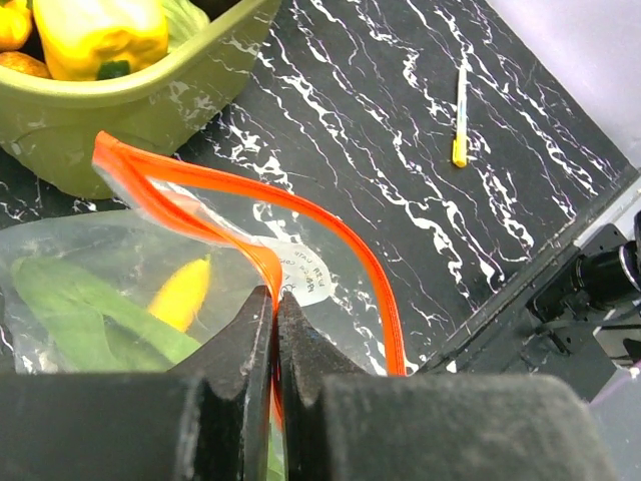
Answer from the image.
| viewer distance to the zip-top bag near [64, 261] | 0.32 meters. |
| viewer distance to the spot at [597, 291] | 0.50 meters. |
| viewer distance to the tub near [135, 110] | 0.25 meters. |
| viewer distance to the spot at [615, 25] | 0.64 meters. |
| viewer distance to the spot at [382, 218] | 0.46 meters. |
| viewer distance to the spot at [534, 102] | 0.64 meters. |
